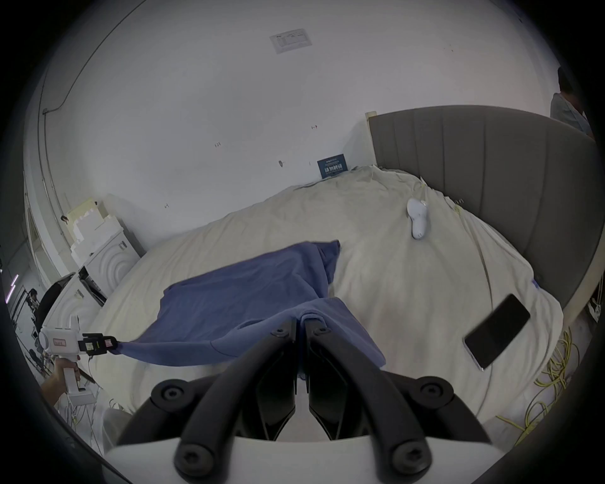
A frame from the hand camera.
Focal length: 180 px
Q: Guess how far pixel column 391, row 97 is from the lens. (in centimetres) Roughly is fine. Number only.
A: 82
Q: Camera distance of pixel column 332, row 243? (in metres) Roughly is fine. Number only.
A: 0.47
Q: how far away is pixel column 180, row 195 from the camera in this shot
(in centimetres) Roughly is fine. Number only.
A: 113
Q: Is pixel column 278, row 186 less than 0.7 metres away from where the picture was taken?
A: No.
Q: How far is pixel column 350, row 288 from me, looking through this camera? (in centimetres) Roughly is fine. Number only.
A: 35
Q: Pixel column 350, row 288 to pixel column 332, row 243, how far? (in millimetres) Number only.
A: 149
